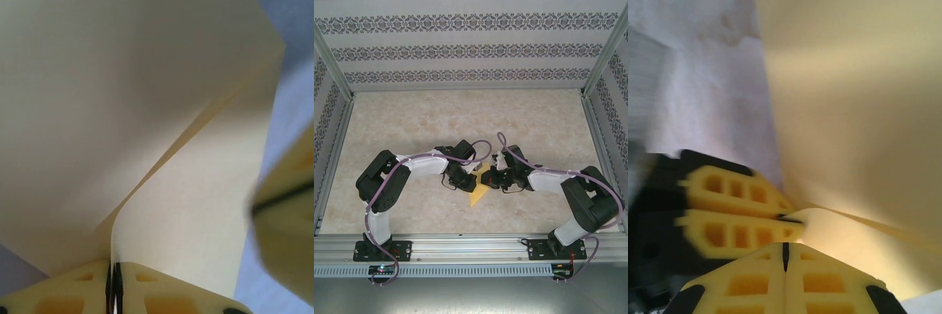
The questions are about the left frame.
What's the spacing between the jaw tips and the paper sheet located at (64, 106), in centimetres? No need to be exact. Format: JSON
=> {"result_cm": 5}
